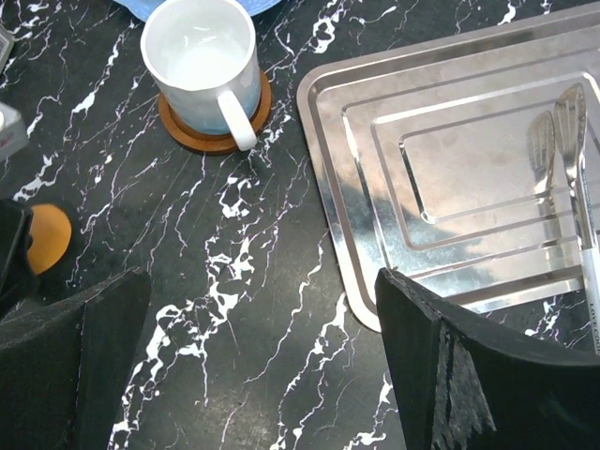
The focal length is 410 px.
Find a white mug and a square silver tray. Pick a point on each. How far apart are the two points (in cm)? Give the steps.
White mug: at (199, 33), depth ~ 31.9 cm
Square silver tray: at (419, 112), depth ~ 39.0 cm
Offset in the image plane ~ 20.2 cm
Depth offset = 39.0 - 31.9 = 7.1 cm
Straight-line distance = sqrt(offset in the image plane**2 + depth offset**2) = sqrt(20.2**2 + 7.1**2) = 21.4 cm
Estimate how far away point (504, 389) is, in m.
0.065
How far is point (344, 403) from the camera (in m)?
0.336
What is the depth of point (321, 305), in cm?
35.5
